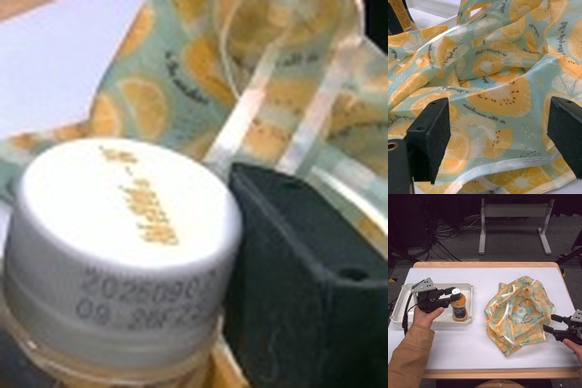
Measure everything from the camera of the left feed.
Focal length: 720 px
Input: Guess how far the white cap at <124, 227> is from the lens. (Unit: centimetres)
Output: 9.2 centimetres.
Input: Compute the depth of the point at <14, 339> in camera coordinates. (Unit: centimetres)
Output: 9.3 centimetres.
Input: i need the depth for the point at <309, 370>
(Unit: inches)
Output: 3.2 inches.
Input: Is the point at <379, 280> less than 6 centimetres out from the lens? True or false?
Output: False.
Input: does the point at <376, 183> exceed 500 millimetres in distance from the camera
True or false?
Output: False.
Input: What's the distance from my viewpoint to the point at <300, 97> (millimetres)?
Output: 297 millimetres.
